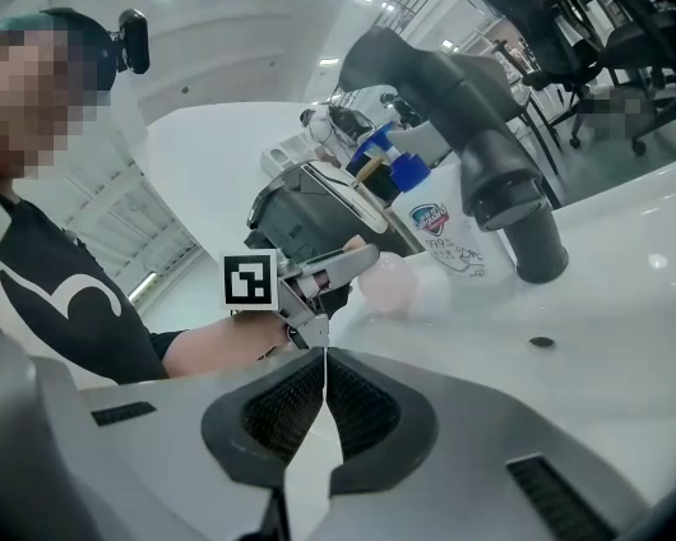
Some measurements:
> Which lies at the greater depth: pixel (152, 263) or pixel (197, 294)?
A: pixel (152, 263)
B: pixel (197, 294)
B
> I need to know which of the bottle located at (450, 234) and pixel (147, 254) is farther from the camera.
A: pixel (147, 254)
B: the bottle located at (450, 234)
A
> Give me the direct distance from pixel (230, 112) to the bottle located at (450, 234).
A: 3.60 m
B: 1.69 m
A
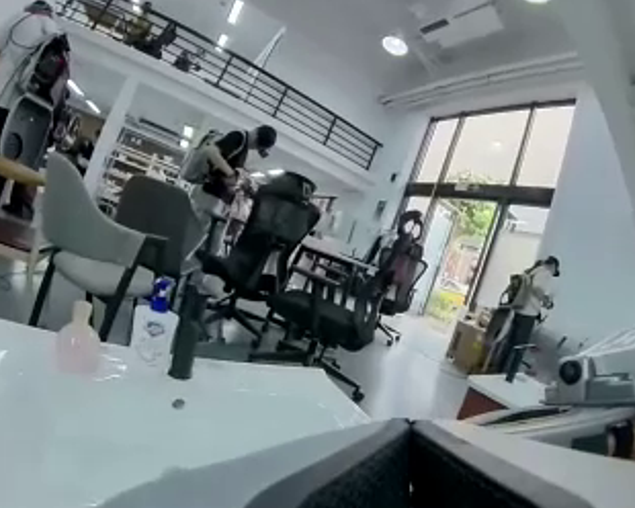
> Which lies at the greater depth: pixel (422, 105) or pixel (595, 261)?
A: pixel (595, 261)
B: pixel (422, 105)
B
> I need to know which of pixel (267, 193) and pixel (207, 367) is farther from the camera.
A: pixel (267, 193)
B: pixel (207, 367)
A
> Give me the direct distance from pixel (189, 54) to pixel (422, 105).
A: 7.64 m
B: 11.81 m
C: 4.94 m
C
